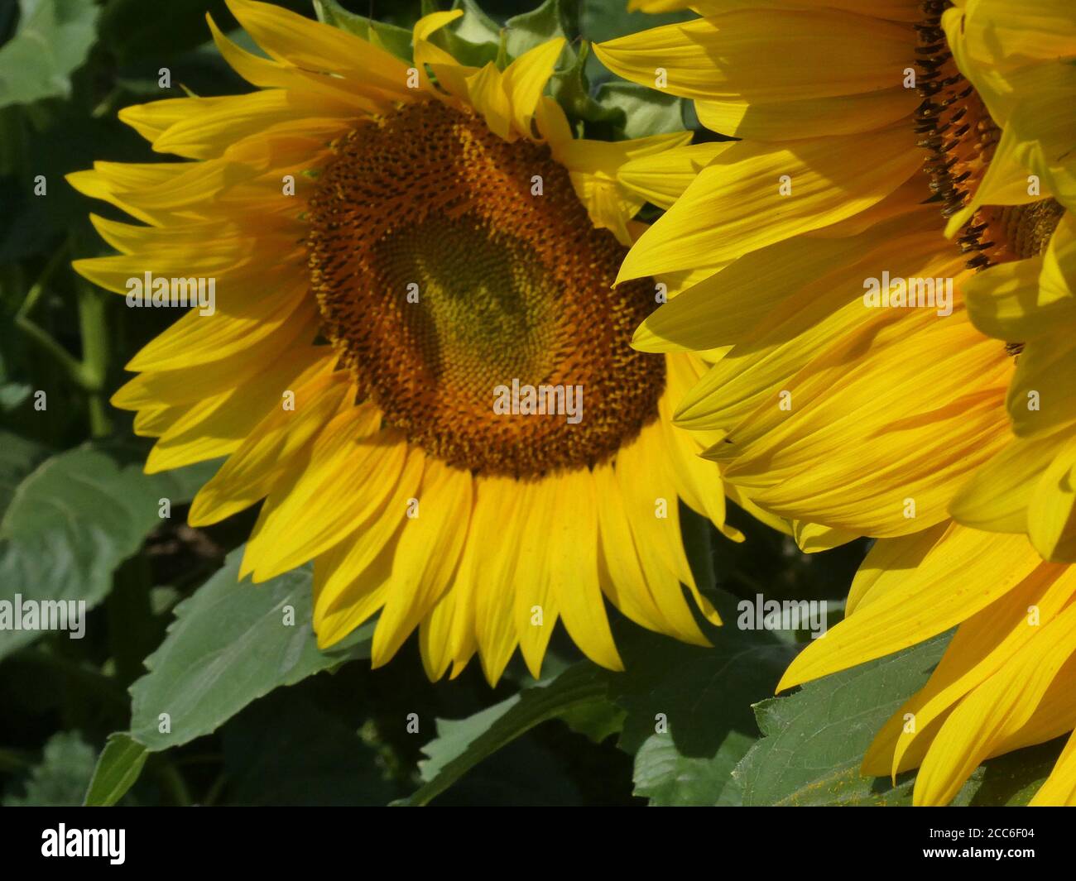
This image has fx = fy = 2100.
Question: Find the depth of the sunflower center florets near (479, 294).
Answer: 70.4 centimeters.

Question: How do the point at (725, 47) and the point at (240, 244) compare, which is closer to the camera?
Answer: The point at (725, 47).

Question: I'm trying to tell which is farther from the camera, the point at (803, 353) or the point at (327, 238).
Answer: The point at (327, 238).

Question: How far would I have to move to get from the point at (803, 353) to the sunflower center florets near (479, 294) in a straight line?
Answer: 17.8 centimeters.

Question: Compute the norm of the vector from the point at (240, 244) to the point at (725, 47).
Answer: 21.3 centimeters.

